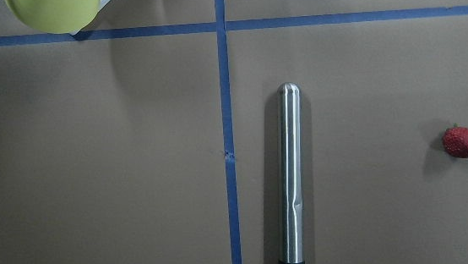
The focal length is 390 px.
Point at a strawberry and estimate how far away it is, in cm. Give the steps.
Location: (459, 140)
Opposite edges: (455, 157), (464, 128)
Apparent size = √((464 − 455)² + (157 − 128)²) = 30 px
Real size ≈ 2.9 cm
Distance = focal length × real size ÷ apparent size = 390 × 2.9 ÷ 30 = 37.7 cm
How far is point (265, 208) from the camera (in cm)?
39.8
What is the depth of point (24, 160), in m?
0.403
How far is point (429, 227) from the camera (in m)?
0.395
